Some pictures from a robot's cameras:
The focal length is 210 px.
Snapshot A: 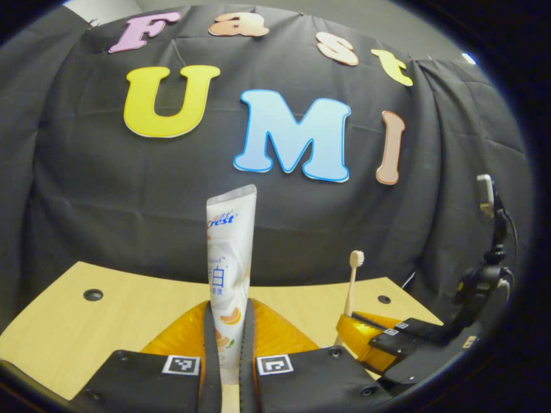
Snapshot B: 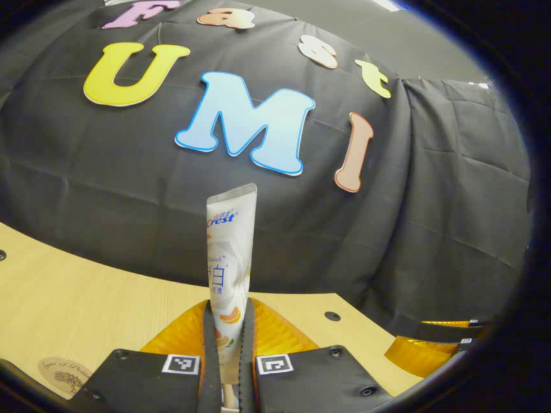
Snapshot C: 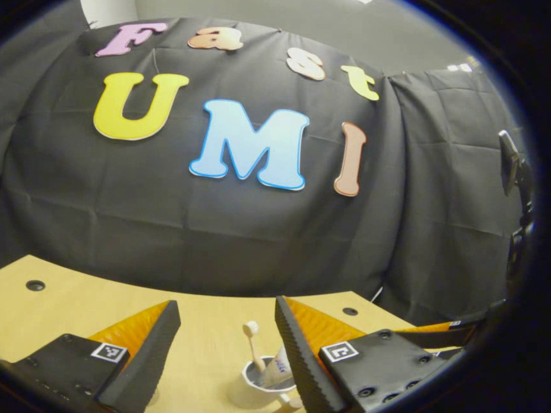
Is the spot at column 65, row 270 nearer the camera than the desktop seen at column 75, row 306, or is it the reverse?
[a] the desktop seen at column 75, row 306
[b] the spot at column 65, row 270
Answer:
a
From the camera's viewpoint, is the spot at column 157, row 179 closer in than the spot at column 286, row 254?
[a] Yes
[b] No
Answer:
a
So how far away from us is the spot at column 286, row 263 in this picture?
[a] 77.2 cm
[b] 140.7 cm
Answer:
a
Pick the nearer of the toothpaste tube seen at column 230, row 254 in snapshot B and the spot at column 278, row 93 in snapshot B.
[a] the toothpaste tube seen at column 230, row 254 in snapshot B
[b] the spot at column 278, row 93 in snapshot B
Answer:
a
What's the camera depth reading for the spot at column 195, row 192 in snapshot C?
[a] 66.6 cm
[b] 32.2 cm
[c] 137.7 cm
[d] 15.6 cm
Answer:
a
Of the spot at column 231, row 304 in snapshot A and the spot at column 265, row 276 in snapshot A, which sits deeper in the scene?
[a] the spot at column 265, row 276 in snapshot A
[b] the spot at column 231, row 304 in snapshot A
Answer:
a
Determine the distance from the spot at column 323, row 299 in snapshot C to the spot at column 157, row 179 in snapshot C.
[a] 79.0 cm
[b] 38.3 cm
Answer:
a
